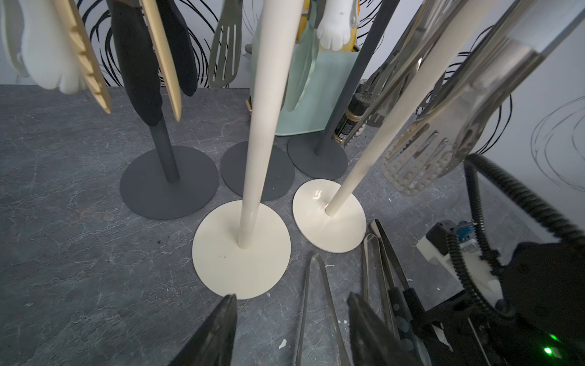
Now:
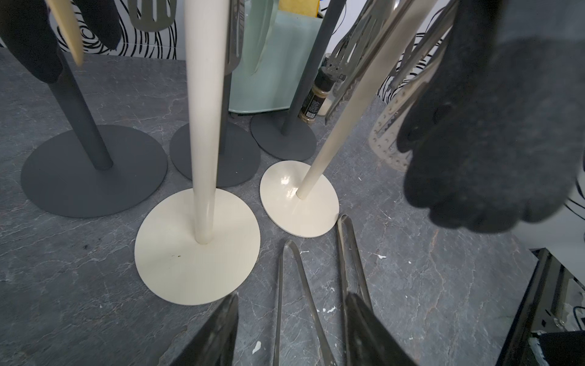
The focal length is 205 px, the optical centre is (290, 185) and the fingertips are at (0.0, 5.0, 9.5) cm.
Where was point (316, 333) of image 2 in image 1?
[336, 341]
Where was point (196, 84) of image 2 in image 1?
[257, 123]
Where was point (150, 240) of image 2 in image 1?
[204, 241]
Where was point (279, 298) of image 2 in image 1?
[304, 304]
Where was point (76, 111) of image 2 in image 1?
[161, 138]
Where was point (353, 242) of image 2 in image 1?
[378, 262]
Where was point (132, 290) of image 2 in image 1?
[189, 280]
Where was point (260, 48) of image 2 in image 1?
[304, 81]
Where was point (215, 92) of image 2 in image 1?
[272, 128]
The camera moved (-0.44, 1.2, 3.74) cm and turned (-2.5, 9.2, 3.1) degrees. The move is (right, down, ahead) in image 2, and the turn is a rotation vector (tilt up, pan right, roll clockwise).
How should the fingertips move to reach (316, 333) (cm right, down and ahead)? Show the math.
Same point in image 1: (336, 341)
Lens distortion: small
Without the rotation = (336, 341) rotated by (2.5, -9.2, -3.1) degrees = (309, 322)
Shift in y = 322 − 333 = -11 px
Pixels from centre = 322 − 185 = 137 px
Depth = (focal length × move down − pixels from centre × move ahead) / shift = (205 × 1.2 − 137 × 3.74) / (-11) = (246 − 512.38) / (-11) = -266.38 / (-11) = 24.2 cm
Right of the camera ≈ 3.1 cm
Down from the camera ≈ 16.4 cm
Offset = (right, down, depth) − fingertips = (3.1, 16.4, 24.2) − (0.0, 5.0, 9.5) = (3.1, 11.4, 14.7) cm
Is that point where the fingertips would close? no
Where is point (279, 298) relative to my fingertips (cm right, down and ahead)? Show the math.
Same point in image 1: (304, 304)
Lens distortion: small
Without the rotation = (304, 304) rotated by (2.5, -9.2, -3.1) degrees = (277, 292)
Shift in y = 292 − 298 = -6 px, too small to triangulate
Estimated depth ≈ 23.8 cm
Right of the camera ≈ -1.3 cm
Down from the camera ≈ 12.3 cm
Offset = (right, down, depth) − fingertips = (-1.3, 12.3, 23.8) − (0.0, 5.0, 9.5) = (-1.3, 7.3, 14.3) cm
Is that point where the fingertips would close? no
